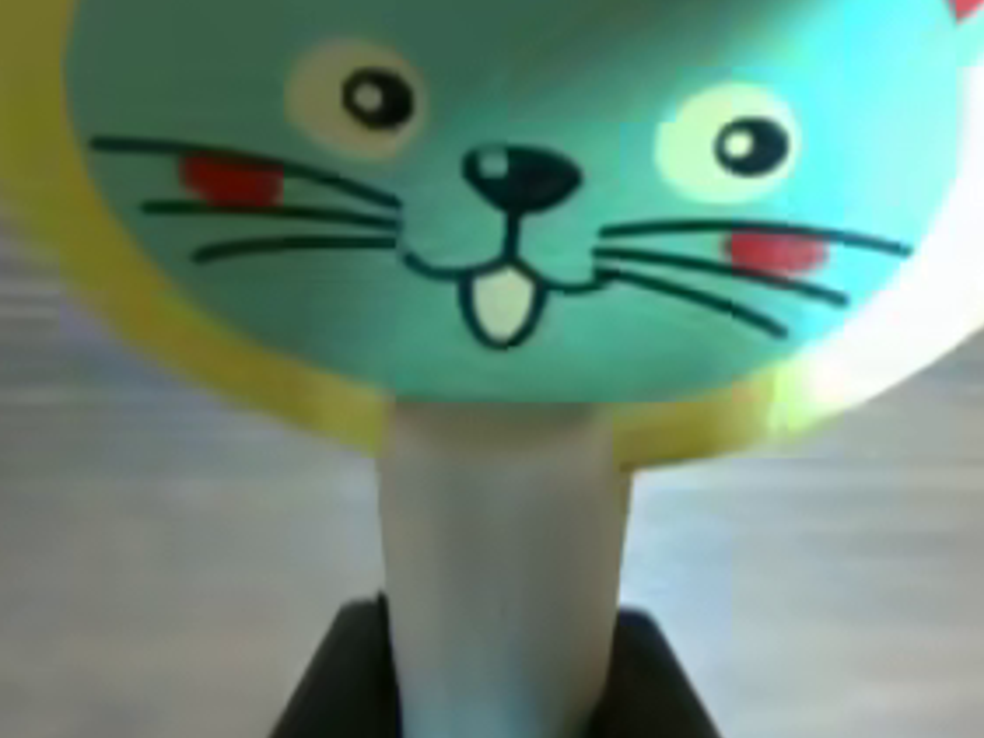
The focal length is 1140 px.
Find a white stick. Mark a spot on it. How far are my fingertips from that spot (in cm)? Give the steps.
Where the fingertips would meet: pixel (502, 653), depth ≈ 9.5 cm
White stick: pixel (502, 480), depth ≈ 7.7 cm
Ahead = object depth − fingertip depth = 7.7 − 9.5 = -1.8 cm
Right of the fingertips ≈ 0.0 cm
Down from the fingertips ≈ -1.8 cm
Distance = √(ahead² + right² + down²) = √((-1.8)² + 0.0² + (-1.8)²) = 2.5 cm
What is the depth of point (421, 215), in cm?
7.4
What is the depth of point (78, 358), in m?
0.138
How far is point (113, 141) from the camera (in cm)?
7.5
